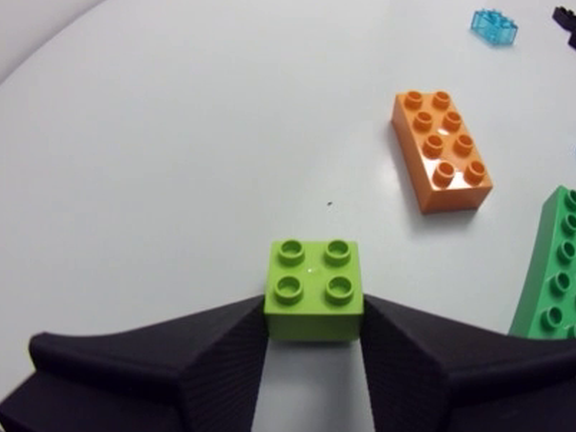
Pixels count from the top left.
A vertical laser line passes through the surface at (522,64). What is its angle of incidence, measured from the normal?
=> 0 deg
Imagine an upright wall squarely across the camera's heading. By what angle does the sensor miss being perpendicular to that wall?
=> 30 deg
